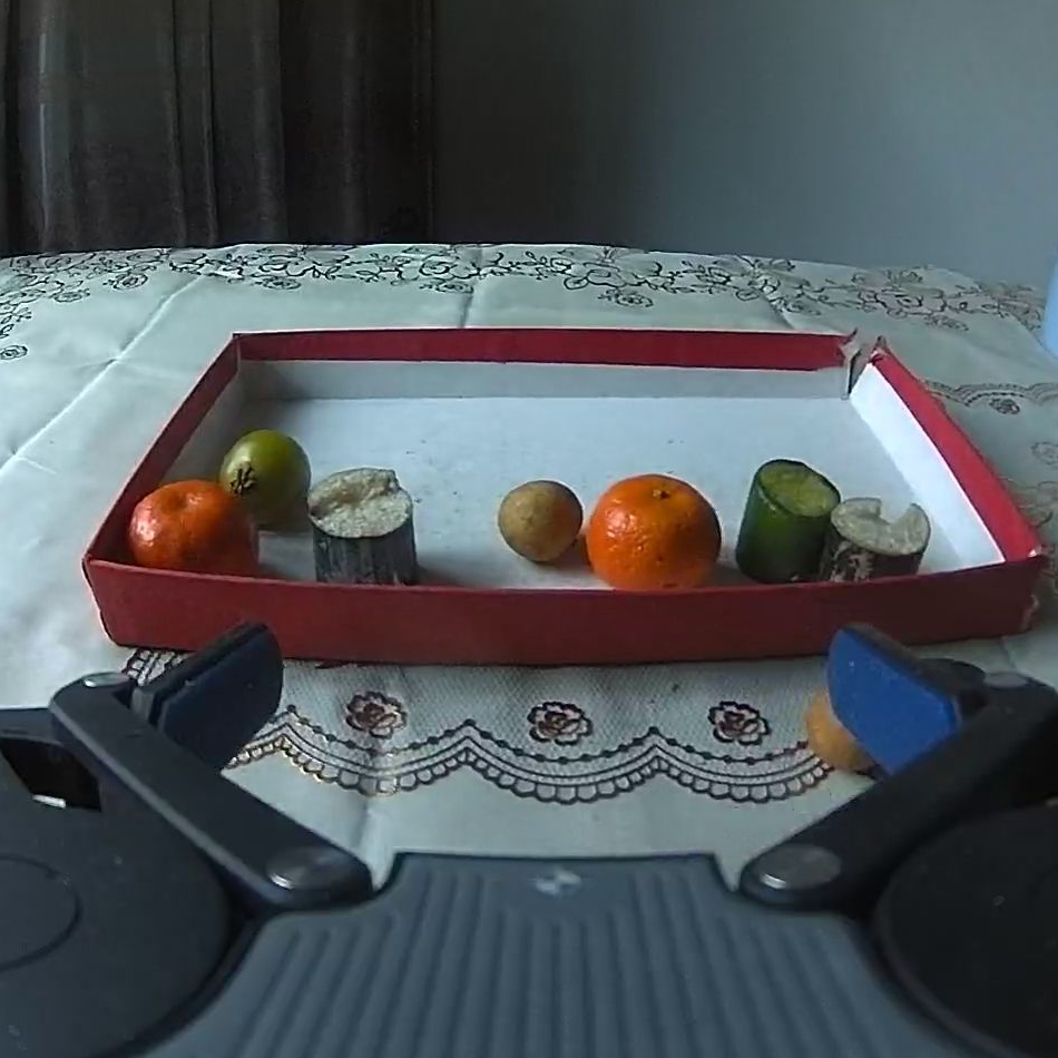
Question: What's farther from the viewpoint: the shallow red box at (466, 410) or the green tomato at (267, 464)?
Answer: the shallow red box

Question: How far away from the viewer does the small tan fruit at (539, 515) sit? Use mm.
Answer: approx. 276 mm

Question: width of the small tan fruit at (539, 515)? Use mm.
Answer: approx. 28 mm

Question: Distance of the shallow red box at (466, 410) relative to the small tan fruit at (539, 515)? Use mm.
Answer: approx. 122 mm

